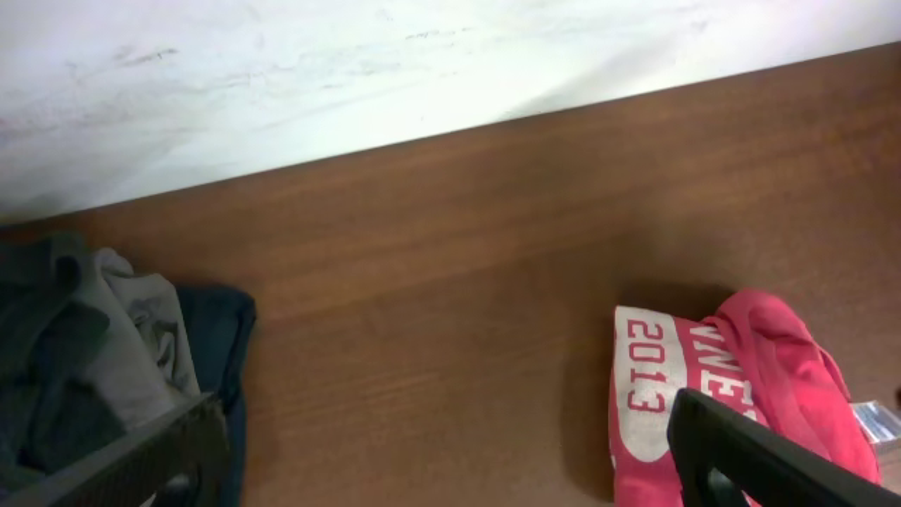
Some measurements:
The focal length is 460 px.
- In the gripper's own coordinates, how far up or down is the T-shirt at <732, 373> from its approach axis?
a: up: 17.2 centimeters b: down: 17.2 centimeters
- b
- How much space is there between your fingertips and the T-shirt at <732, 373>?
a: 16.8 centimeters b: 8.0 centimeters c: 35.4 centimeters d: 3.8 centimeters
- c
